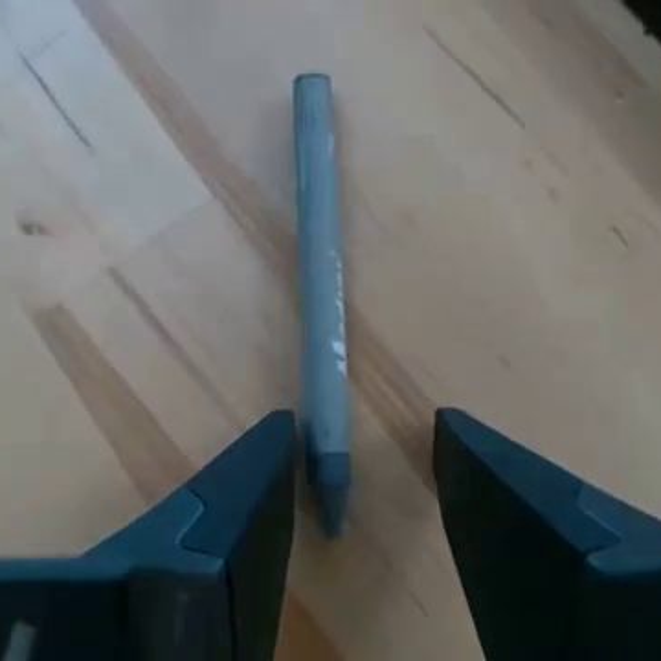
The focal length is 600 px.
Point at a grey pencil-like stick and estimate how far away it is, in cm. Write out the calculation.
Pixel: (318, 210)
Opposite edges: (315, 73), (330, 534)
Span in the image = sqrt((330 - 315)**2 + (534 - 73)**2) = 461 px
Actual span ~ 8.7 cm
Distance = focal length * actual span / span in the image = 600 * 8.7 / 461 = 11.3 cm
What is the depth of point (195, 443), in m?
0.11
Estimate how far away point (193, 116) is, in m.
0.12
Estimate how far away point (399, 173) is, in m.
0.12
